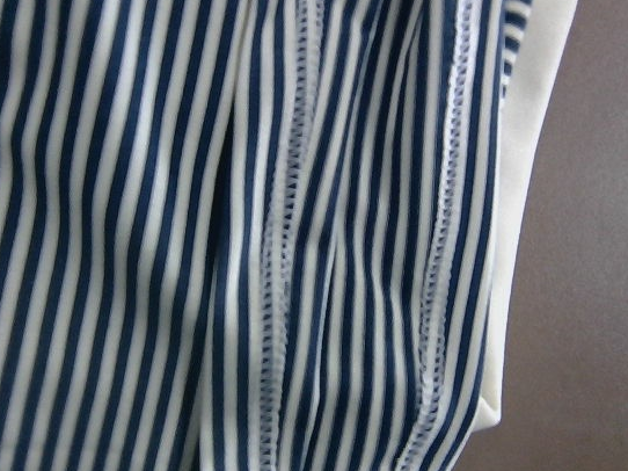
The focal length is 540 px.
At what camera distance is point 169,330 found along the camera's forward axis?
130 millimetres

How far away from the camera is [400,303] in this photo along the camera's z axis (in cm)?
14.9

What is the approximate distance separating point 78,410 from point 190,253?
0.152 feet

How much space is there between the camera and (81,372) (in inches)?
5.01

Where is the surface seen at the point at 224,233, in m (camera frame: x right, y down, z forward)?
(-0.022, 0.000, 0.130)

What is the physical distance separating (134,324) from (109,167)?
3.8cm

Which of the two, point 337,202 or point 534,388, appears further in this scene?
point 534,388

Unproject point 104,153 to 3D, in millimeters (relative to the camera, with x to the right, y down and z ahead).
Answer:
(-47, -19, 120)

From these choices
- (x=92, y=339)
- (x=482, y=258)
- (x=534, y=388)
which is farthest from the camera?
(x=534, y=388)

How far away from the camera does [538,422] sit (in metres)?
0.184

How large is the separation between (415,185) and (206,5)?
6.9 cm

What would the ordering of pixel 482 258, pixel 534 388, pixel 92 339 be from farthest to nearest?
1. pixel 534 388
2. pixel 482 258
3. pixel 92 339

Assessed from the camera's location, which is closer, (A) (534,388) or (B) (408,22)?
(B) (408,22)

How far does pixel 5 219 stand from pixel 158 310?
0.040 meters

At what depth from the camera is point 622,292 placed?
0.193m

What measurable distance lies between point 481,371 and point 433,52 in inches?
3.46

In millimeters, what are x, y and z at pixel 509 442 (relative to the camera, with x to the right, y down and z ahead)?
(65, 69, 180)

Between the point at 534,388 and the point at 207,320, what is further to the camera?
the point at 534,388

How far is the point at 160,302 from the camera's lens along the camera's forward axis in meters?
0.128

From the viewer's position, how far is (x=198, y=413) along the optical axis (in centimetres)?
13.5

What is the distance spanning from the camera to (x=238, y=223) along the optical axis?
0.426ft

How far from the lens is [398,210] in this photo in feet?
0.480
